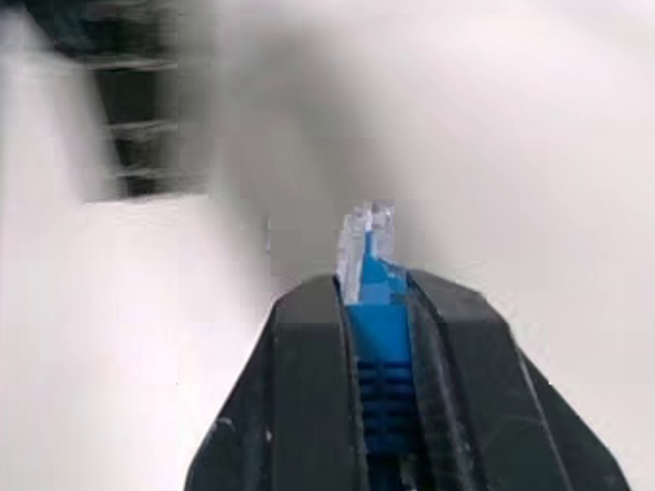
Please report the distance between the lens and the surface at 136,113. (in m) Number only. 0.149
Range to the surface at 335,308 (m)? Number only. 0.082
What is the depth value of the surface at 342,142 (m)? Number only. 0.257
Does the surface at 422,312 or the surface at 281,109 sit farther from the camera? surface at 281,109
